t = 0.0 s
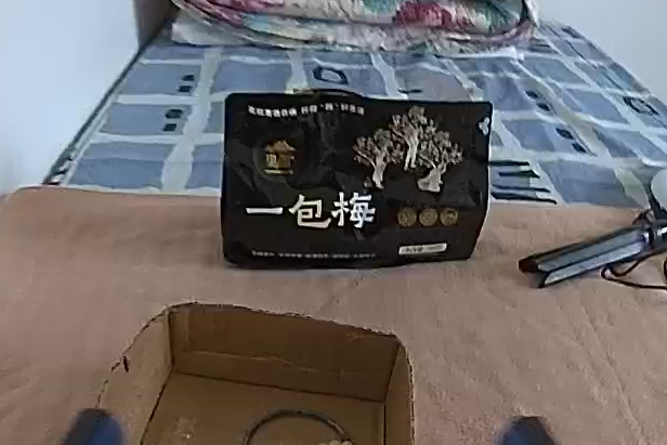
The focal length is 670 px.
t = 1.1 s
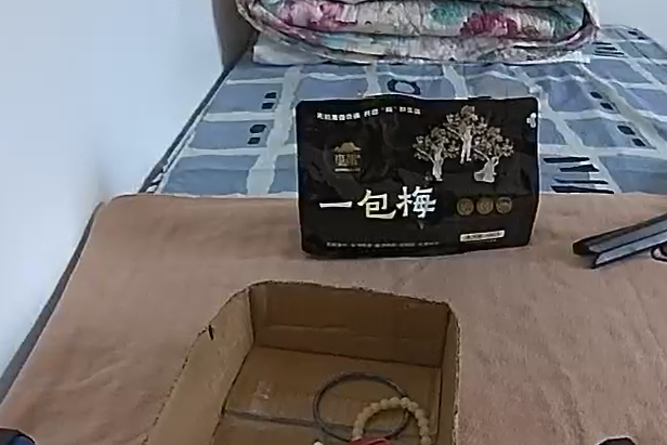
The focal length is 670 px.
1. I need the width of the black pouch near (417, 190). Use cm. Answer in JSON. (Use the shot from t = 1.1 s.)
{"estimate_cm": 15.4}
